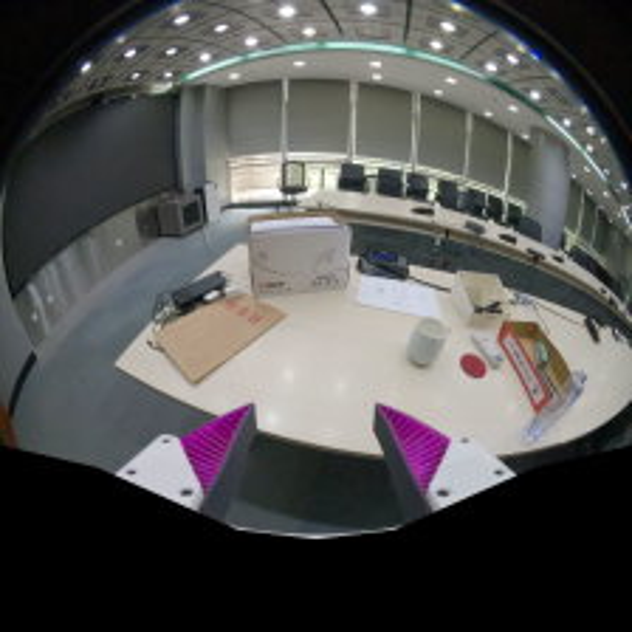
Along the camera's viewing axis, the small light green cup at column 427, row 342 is 53.2 centimeters out.
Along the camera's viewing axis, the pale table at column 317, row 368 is 57.6 centimeters out.
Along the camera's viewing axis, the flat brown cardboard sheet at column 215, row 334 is 64.5 centimeters out.
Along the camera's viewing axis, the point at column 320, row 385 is 53.8 centimeters out.
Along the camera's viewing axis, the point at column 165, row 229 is 334.4 centimeters out.
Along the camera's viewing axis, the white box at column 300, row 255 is 73.6 centimeters out.
